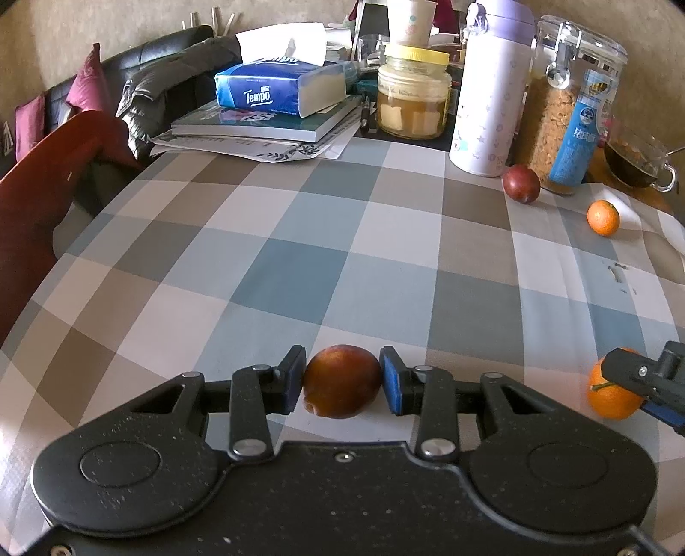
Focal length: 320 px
Looking at this photo, what's the depth of the spot at pixel (472,122)? Answer: 0.271 metres
Say which is more distant from the camera: the spot at pixel (567,219) or the spot at pixel (108,72). Answer: The spot at pixel (108,72)
distance the spot at pixel (567,219) and the spot at pixel (344,403) Answer: 0.287 metres
Estimate how far from the lens the spot at pixel (117,53) is. Answer: 1.260 metres
Can you tell me whether the spot at pixel (112,100) or the spot at pixel (344,403) is closer to the camera? Answer: The spot at pixel (344,403)
What's the range from the camera to the spot at pixel (490,285)? Answer: 0.209 metres
